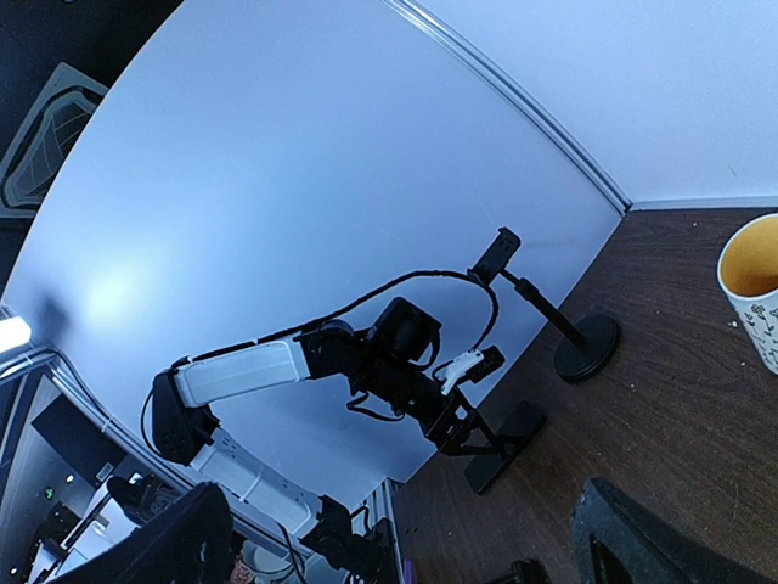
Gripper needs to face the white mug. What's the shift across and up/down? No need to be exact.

right 300 mm, then up 9 mm

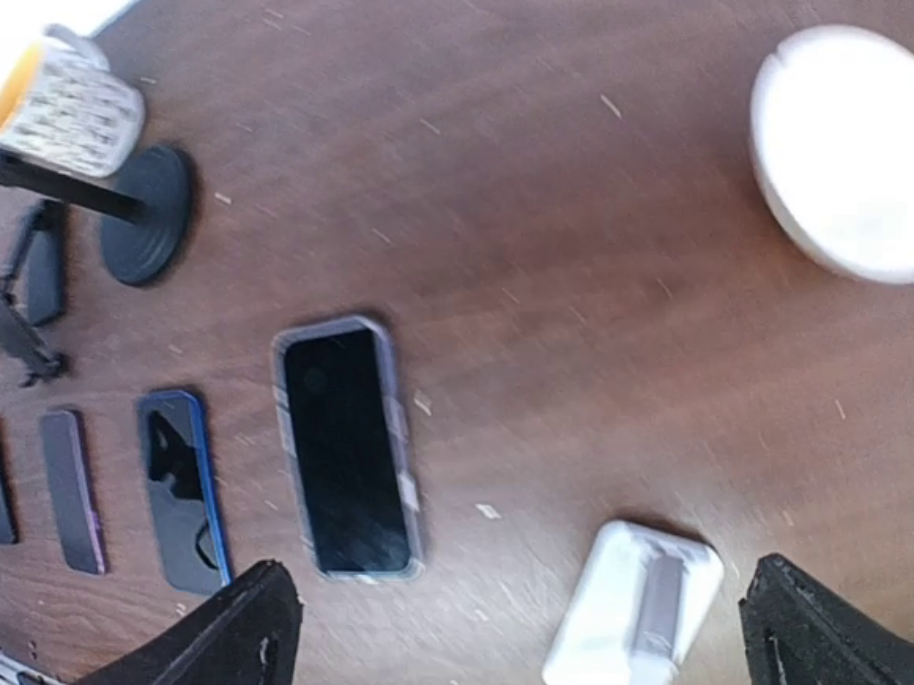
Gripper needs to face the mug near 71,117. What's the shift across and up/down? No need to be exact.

left 337 mm, then up 105 mm

